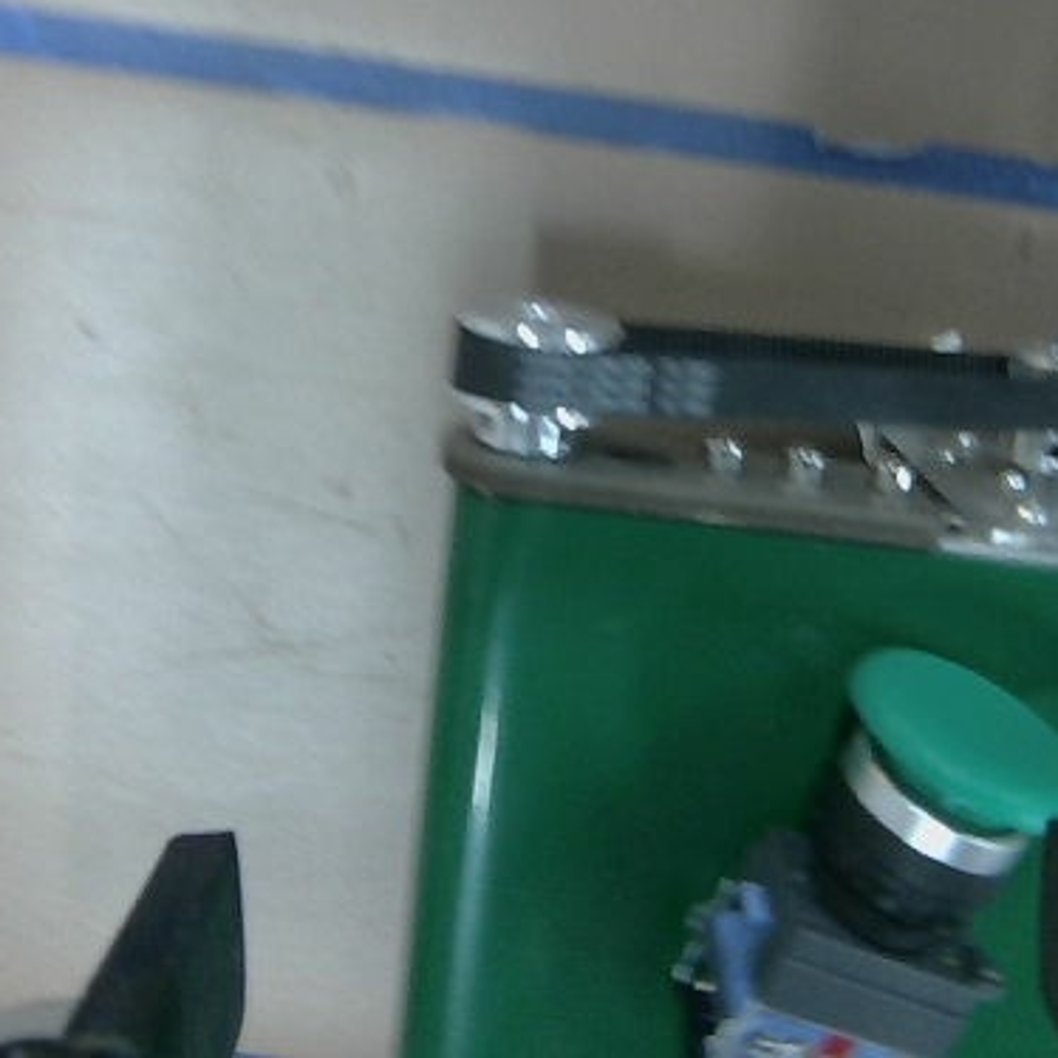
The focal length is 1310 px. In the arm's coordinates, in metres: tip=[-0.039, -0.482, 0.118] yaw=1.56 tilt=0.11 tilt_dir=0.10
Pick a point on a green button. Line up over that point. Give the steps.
Green button: pixel (963, 745)
Going straight down, the gripper lands at: (601, 658)
Offset right in the picture ≈ 0.056 m
Offset up in the picture ≈ -0.009 m
Picture right, in the arm's axes = (cos(yaw), sin(yaw)) = (cos(1.56), sin(1.56)) = (0.011, 1.000)
Picture up, in the arm's axes = (-sin(yaw), cos(yaw)) = (-1.000, 0.011)
Move = offset right · picture right + offset up · picture up = 0.056 · (0.011, 1.000) + (-0.009) · (-1.000, 0.011) = (0.010, 0.056) m
New position = tip + move = (-0.039, -0.482) + (0.010, 0.056) = (-0.029, -0.426) m
Length of the move = √(0.010² + 0.056²) = 0.057 m
Lined up before the move (within 0.02 m)? 0.057 ≥ 0.02, so no
